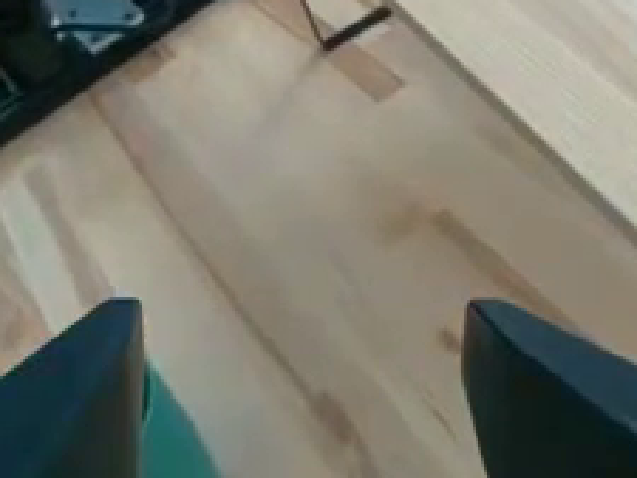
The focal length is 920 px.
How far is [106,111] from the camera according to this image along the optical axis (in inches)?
26.06

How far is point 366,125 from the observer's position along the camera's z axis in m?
0.565

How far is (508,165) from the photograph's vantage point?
50.9 cm

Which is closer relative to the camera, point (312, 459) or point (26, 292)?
point (312, 459)

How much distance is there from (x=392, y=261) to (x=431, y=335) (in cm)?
5.3

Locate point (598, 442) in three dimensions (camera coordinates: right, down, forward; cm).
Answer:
(2.3, 1.7, 8.1)

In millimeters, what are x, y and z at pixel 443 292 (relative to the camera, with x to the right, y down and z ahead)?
(61, 26, 473)

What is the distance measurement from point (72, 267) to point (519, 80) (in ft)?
1.113

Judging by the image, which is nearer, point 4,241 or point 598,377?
point 598,377

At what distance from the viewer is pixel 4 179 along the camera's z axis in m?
0.655

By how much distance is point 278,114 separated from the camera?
0.599 meters

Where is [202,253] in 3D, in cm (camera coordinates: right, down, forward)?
(-7.0, 0.8, 54.4)

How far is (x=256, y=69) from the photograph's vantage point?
2.082 ft

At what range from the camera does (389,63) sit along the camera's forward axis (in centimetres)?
59.2

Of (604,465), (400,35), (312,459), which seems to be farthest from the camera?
(400,35)

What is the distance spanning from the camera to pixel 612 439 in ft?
0.258

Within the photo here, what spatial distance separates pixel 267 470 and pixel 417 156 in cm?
20.0

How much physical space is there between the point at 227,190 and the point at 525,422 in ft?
1.587

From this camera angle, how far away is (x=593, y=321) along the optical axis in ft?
1.430

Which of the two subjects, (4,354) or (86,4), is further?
(86,4)

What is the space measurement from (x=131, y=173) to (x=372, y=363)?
238 mm

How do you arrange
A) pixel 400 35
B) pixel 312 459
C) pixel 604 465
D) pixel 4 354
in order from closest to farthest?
pixel 604 465, pixel 312 459, pixel 4 354, pixel 400 35

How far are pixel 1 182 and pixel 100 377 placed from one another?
61.5cm
